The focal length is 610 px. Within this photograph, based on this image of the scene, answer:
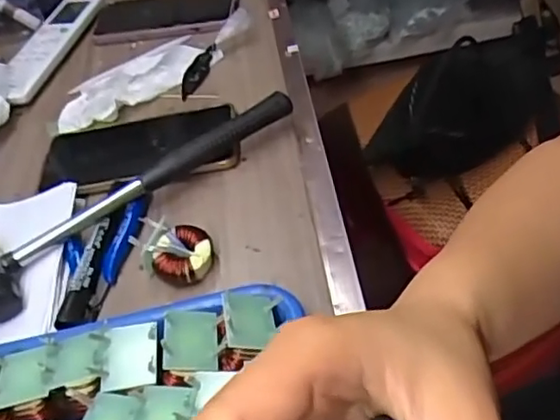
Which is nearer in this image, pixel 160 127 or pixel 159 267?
pixel 159 267

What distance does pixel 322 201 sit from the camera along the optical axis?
1.471ft

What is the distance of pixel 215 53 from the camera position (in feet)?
1.94

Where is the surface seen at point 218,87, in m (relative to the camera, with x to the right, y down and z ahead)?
(-0.057, -0.114, 0.560)

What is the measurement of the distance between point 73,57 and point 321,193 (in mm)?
345

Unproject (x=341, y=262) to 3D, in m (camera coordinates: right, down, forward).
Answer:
(0.041, 0.035, 0.412)

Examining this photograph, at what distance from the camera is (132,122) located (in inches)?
21.40

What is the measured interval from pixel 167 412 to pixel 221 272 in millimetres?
123

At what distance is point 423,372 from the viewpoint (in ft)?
0.58

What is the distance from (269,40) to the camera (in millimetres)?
616

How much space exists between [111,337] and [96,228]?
0.391 ft

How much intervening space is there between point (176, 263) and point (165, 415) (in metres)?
0.12

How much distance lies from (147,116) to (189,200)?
12.0cm

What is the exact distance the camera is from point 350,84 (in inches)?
60.59

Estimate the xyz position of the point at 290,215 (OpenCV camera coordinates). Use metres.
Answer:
(0.008, 0.003, 0.446)

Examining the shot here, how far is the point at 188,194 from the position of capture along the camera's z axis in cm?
48.0

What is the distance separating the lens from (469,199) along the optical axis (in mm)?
697

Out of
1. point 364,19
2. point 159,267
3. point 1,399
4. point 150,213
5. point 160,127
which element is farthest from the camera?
point 364,19

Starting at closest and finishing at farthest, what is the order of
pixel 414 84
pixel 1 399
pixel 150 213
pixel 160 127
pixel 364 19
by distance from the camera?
1. pixel 1 399
2. pixel 150 213
3. pixel 160 127
4. pixel 414 84
5. pixel 364 19

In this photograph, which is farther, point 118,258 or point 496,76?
point 496,76

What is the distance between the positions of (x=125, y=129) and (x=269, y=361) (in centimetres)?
41.9

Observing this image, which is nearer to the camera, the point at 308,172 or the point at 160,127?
the point at 308,172

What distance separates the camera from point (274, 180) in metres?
0.47
